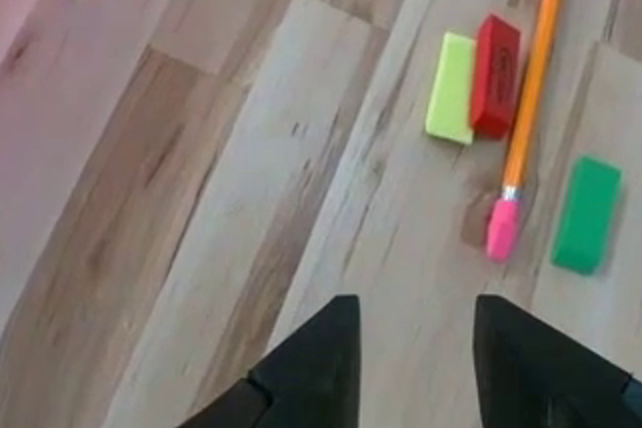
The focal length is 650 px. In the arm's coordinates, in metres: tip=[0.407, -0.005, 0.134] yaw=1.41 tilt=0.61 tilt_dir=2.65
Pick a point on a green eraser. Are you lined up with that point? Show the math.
Green eraser: pixel (587, 215)
Going straight down, the gripper lands at: (312, 347)
Error right in the image ~ 0.117 m
Error up in the image ~ 0.057 m
Image right, in the arm's axes = (cos(yaw), sin(yaw)) = (cos(1.41), sin(1.41)) = (0.160, 0.987)
Image up, in the arm's axes = (-sin(yaw), cos(yaw)) = (-0.987, 0.160)
Move = error right * image right + error up * image up = 0.117 * (0.160, 0.987) + 0.057 * (-0.987, 0.160) = (-0.038, 0.125) m
Target = tip + move = (0.407, -0.005) + (-0.038, 0.125) = (0.369, 0.120) m
Length of the move = sqrt((-0.038)**2 + 0.125**2) = 0.131 m
Lined up (within 0.02 m)? 0.131 >= 0.02, so no
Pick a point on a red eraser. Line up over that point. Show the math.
Red eraser: pixel (495, 77)
Going straight down, the gripper lands at: (312, 347)
Error right in the image ~ 0.073 m
Error up in the image ~ 0.112 m
Image right, in the arm's axes = (cos(yaw), sin(yaw)) = (cos(1.41), sin(1.41)) = (0.160, 0.987)
Image up, in the arm's axes = (-sin(yaw), cos(yaw)) = (-0.987, 0.160)
Move = error right * image right + error up * image up = 0.073 * (0.160, 0.987) + 0.112 * (-0.987, 0.160) = (-0.099, 0.090) m
Target = tip + move = (0.407, -0.005) + (-0.099, 0.090) = (0.308, 0.085) m
Length of the move = sqrt((-0.099)**2 + 0.090**2) = 0.134 m
Lined up before moving (within 0.02 m)? 0.134 >= 0.02, so no
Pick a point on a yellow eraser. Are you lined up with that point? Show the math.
Yellow eraser: pixel (453, 89)
Going straight down, the gripper lands at: (312, 347)
Error right in the image ~ 0.058 m
Error up in the image ~ 0.110 m
Image right, in the arm's axes = (cos(yaw), sin(yaw)) = (cos(1.41), sin(1.41)) = (0.160, 0.987)
Image up, in the arm's axes = (-sin(yaw), cos(yaw)) = (-0.987, 0.160)
Move = error right * image right + error up * image up = 0.058 * (0.160, 0.987) + 0.110 * (-0.987, 0.160) = (-0.099, 0.075) m
Target = tip + move = (0.407, -0.005) + (-0.099, 0.075) = (0.308, 0.070) m
Length of the move = sqrt((-0.099)**2 + 0.075**2) = 0.124 m
Lined up (within 0.02 m)? 0.124 >= 0.02, so no
